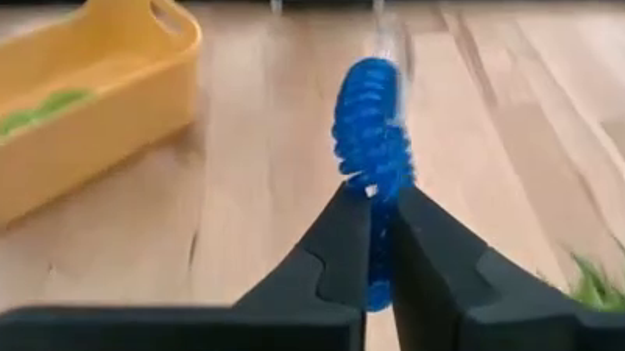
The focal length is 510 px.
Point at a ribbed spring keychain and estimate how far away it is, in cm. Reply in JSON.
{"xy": [370, 147], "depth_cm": 10.2}
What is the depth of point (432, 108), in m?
0.436
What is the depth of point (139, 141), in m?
0.366
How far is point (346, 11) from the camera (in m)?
0.536
